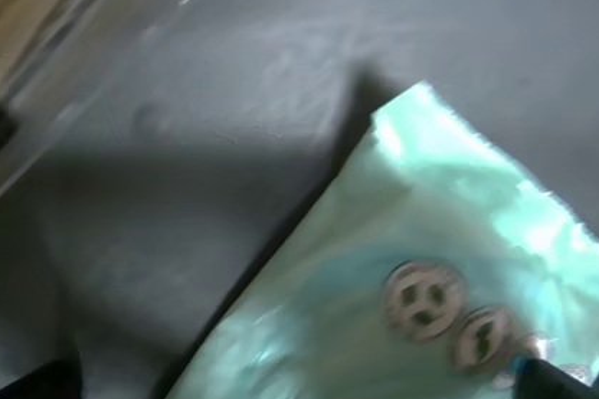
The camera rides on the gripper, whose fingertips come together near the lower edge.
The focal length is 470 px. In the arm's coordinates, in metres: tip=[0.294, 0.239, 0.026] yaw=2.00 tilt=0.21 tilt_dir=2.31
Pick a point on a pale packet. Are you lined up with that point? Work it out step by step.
Pale packet: pixel (401, 334)
Where the gripper would land: (281, 385)
Gap right in the picture ~ 0.022 m
Gap up in the picture ~ 0.013 m
Picture right, in the arm's axes = (cos(yaw), sin(yaw)) = (cos(2.00), sin(2.00)) = (-0.416, 0.909)
Picture up, in the arm's axes = (-sin(yaw), cos(yaw)) = (-0.909, -0.416)
Move = gap right * picture right + gap up * picture up = 0.022 * (-0.416, 0.909) + 0.013 * (-0.909, -0.416) = (-0.021, 0.015) m
New position = tip + move = (0.294, 0.239) + (-0.021, 0.015) = (0.273, 0.254) m
Length of the move = sqrt((-0.021)**2 + 0.015**2) = 0.026 m
Lined up (within 0.02 m)? 0.026 >= 0.02, so no
